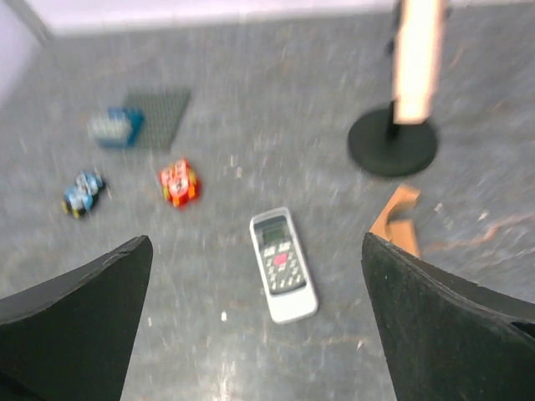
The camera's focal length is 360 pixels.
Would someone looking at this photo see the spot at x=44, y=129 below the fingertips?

No.

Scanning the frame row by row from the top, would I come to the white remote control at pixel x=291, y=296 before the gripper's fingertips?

No.

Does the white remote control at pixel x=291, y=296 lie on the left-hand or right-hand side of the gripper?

Right.

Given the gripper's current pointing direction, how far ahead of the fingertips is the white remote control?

9.6 centimetres.

